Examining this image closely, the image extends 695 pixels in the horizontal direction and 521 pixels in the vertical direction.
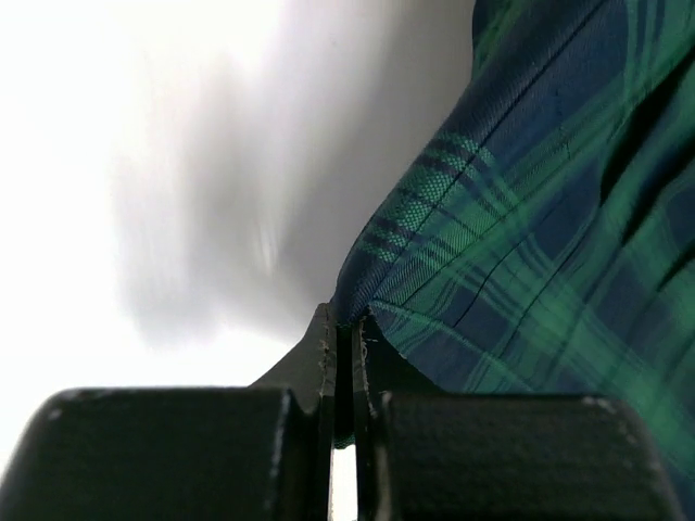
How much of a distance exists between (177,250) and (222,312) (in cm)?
3.6

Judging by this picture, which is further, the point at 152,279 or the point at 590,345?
the point at 590,345

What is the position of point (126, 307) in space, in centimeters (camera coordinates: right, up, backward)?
(-9.9, -2.4, -19.0)

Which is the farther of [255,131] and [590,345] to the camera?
[590,345]

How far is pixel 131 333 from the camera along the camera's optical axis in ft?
0.627

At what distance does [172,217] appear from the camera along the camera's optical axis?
19.6cm

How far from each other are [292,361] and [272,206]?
0.131 meters

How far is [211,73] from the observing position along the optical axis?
20.1 centimetres

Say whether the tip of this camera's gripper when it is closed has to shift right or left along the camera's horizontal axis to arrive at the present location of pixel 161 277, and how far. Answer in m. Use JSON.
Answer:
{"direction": "left", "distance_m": 0.083}

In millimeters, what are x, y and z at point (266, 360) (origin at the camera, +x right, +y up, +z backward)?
(-38, -53, -211)

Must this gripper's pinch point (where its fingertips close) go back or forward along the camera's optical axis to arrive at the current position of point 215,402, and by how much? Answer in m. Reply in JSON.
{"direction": "back", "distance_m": 0.117}

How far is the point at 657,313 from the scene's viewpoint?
284 mm

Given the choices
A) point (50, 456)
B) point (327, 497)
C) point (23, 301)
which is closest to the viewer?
point (50, 456)

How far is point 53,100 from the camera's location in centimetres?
18.1

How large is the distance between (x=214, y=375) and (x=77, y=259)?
0.265 feet

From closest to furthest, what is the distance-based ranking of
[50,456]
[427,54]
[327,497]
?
[50,456] → [327,497] → [427,54]

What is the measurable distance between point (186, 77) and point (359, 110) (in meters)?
0.088

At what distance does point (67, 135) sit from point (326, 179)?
11.9 centimetres

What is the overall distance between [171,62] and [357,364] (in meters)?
0.176

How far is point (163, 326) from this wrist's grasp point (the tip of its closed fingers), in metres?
0.095

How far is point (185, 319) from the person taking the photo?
0.650 feet

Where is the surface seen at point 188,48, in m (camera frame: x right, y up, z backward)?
(-0.073, 0.099, -0.197)

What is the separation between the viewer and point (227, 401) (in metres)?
0.032

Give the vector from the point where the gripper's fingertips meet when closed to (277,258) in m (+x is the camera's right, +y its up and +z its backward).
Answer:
(-0.031, 0.017, -0.063)

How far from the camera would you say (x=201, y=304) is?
200 millimetres

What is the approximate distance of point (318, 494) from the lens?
6.1cm
